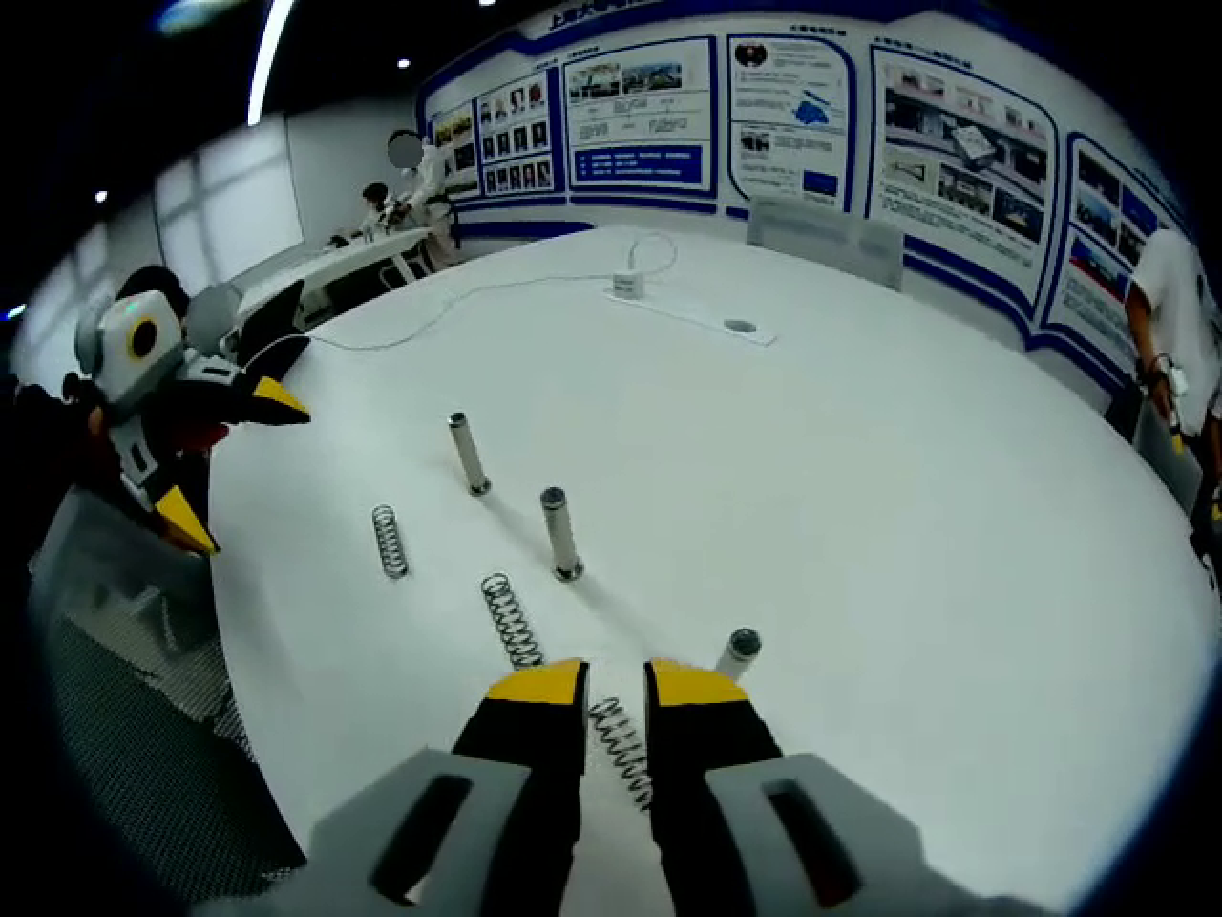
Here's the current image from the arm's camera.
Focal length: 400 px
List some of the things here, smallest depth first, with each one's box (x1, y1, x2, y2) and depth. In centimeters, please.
- metal pin: [714, 629, 762, 682], 12.2 cm
- metal spring: [588, 697, 653, 812], 15.1 cm
- metal spring: [479, 573, 546, 671], 19.2 cm
- metal pin: [540, 487, 584, 583], 20.3 cm
- metal spring: [372, 504, 409, 579], 22.3 cm
- metal pin: [449, 413, 491, 495], 25.1 cm
- white power strip: [613, 269, 643, 302], 50.4 cm
- white chair: [747, 199, 903, 290], 77.7 cm

